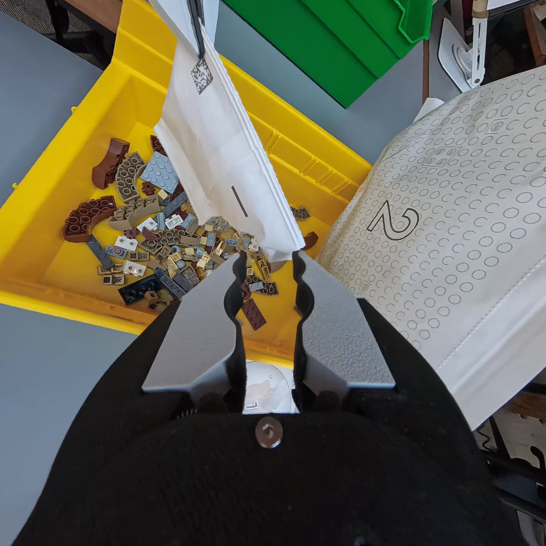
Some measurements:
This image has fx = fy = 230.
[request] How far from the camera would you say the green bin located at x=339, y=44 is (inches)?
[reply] around 9.8 inches
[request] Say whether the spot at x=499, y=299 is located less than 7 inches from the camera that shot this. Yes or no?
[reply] yes
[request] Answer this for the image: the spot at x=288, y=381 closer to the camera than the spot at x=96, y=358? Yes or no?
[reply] no
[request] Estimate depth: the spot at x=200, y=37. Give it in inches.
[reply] around 3.8 inches
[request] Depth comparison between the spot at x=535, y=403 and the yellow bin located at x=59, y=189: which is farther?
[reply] the spot at x=535, y=403
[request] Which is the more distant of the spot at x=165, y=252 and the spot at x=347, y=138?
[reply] the spot at x=347, y=138
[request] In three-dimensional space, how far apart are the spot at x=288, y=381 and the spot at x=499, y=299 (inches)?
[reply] around 8.0 inches
